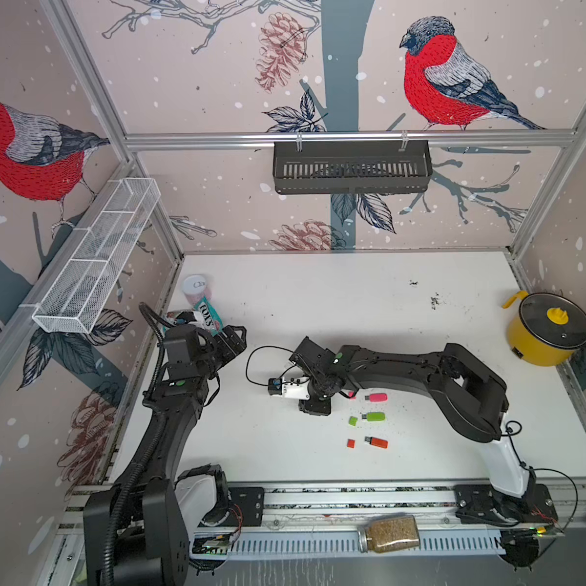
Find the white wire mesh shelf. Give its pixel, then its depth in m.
(95, 254), 0.800 m
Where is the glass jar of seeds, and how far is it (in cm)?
(389, 533), 67.7 cm
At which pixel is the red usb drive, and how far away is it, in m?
(369, 439), 0.833 m
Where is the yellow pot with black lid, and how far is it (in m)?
(546, 329), 0.925 m
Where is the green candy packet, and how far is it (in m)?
(216, 318), 1.036 m
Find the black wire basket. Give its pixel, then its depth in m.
(338, 166), 1.081 m
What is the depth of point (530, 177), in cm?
105.8
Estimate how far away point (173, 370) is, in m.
0.652
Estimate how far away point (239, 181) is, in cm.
107.4
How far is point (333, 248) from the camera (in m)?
1.269
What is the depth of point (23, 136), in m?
0.672
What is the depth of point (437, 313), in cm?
107.6
